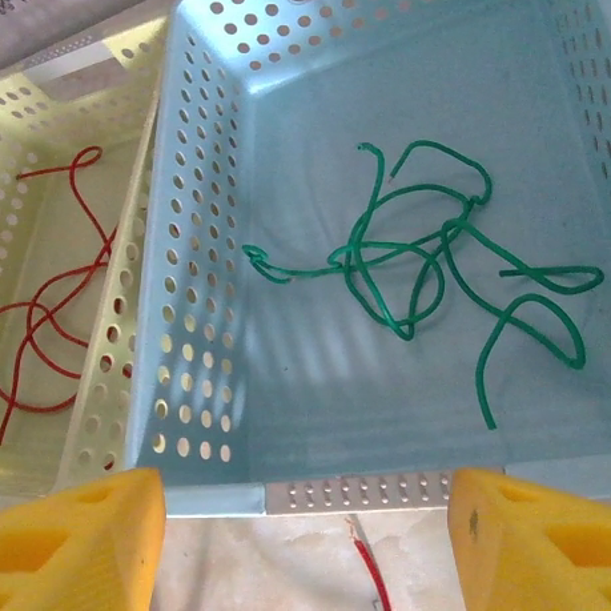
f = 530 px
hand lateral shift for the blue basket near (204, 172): left by 2.2 inches
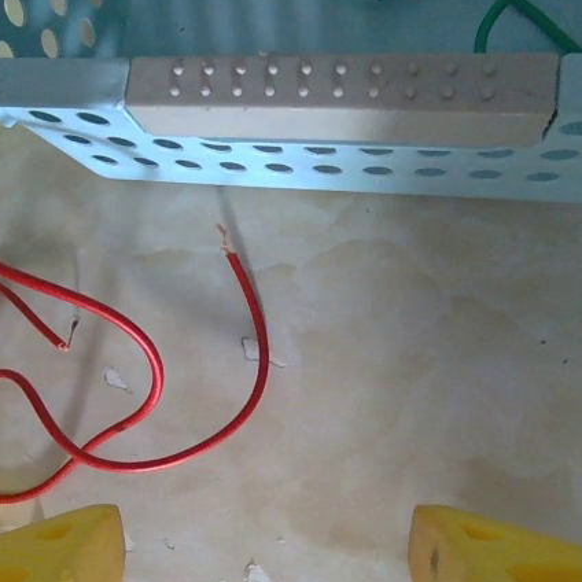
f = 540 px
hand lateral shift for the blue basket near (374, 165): right by 1.2 inches
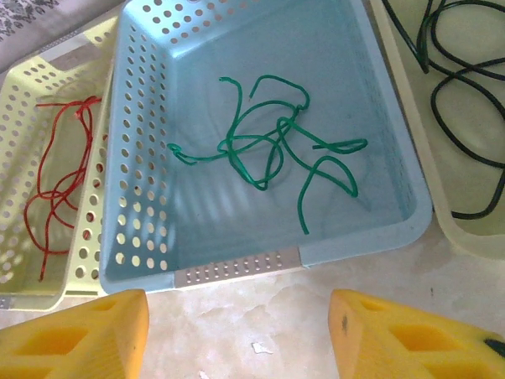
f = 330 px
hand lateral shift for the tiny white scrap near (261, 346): right by 0.7 inches
